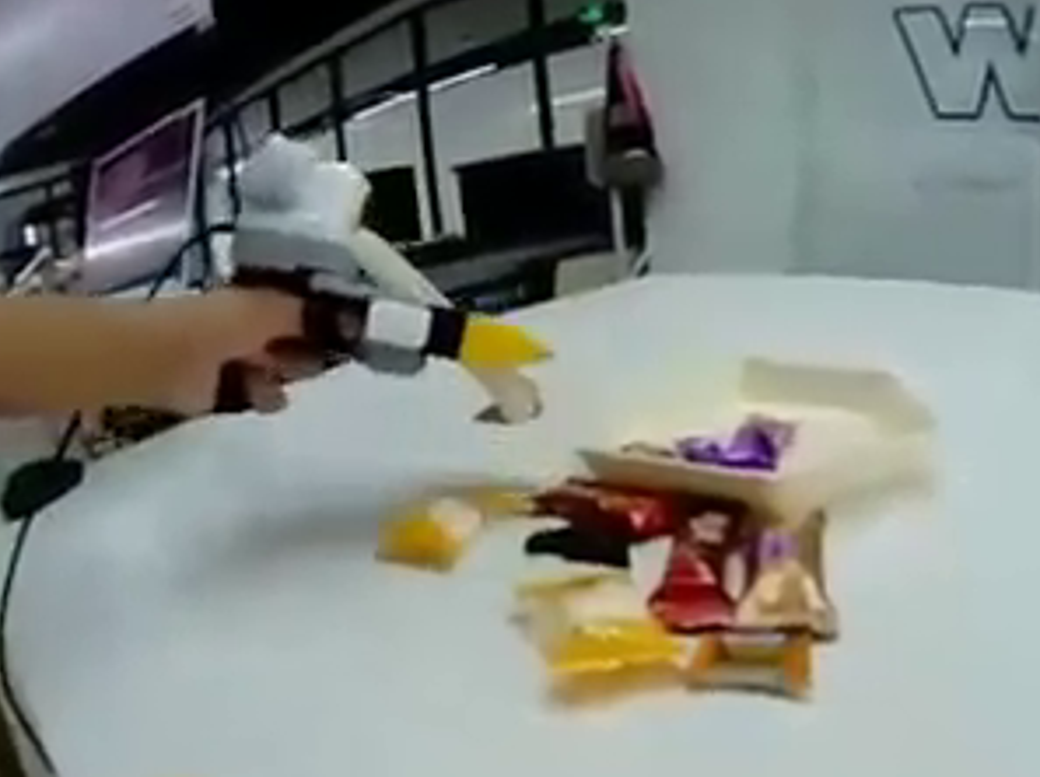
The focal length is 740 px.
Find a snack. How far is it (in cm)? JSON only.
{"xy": [768, 663], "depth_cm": 24.9}
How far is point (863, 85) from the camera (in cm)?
224.0
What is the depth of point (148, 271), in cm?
76.6
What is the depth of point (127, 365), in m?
0.306
